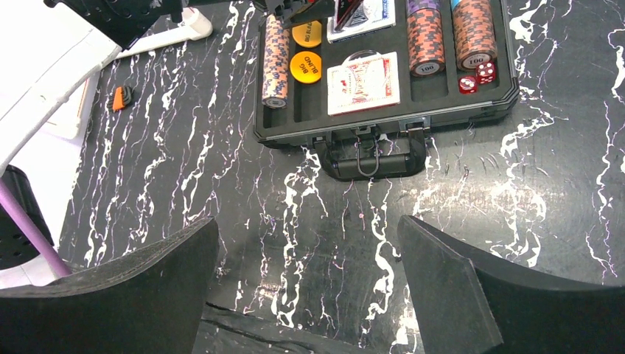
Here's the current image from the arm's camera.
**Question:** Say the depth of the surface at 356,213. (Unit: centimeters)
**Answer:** 43

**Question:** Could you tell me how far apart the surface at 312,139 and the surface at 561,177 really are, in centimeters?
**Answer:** 29

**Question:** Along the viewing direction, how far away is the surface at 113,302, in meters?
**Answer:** 0.07

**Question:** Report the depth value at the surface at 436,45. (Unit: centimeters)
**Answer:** 36

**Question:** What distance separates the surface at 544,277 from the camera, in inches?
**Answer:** 3

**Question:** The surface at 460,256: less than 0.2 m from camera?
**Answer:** yep

